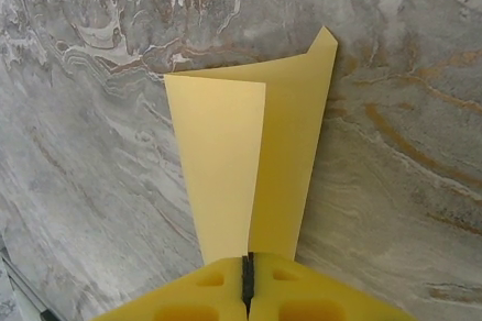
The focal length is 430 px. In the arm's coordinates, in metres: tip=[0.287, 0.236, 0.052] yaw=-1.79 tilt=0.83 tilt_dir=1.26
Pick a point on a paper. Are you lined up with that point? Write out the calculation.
Paper: at (248, 120)
Where the gripper would land if lowered straight down: (354, 206)
Offset right in the image: about -0.035 m
Offset up in the image: about 0.017 m
Image right, in the arm's axes = (cos(yaw), sin(yaw)) = (cos(-1.79), sin(-1.79)) = (-0.217, -0.976)
Image up, in the arm's axes = (-sin(yaw), cos(yaw)) = (0.976, -0.217)
Move = offset right * image right + offset up * image up = -0.035 * (-0.217, -0.976) + 0.017 * (0.976, -0.217) = (0.024, 0.030) m
Target = tip + move = (0.287, 0.236) + (0.024, 0.030) = (0.311, 0.266) m
Distance to move = sqrt(0.024^2 + 0.030^2) = 0.038 m
Lined up (within 0.02 m)? 0.038 >= 0.02, so no
